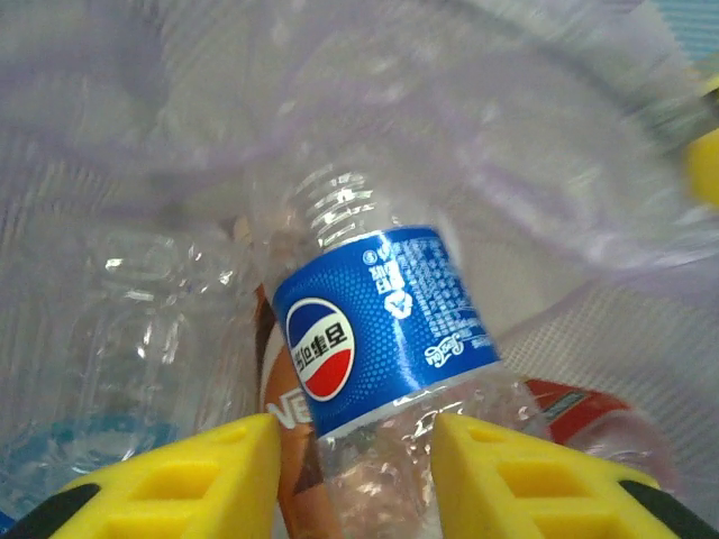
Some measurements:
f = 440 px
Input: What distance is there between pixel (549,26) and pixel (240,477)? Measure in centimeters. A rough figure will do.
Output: 12
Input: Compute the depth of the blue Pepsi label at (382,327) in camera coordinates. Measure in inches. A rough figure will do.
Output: 4
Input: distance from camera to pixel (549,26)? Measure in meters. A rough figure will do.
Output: 0.11
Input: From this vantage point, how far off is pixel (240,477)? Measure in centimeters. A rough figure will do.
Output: 7
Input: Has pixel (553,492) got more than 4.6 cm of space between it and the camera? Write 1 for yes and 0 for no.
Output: 1
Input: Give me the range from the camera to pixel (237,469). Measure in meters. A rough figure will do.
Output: 0.07
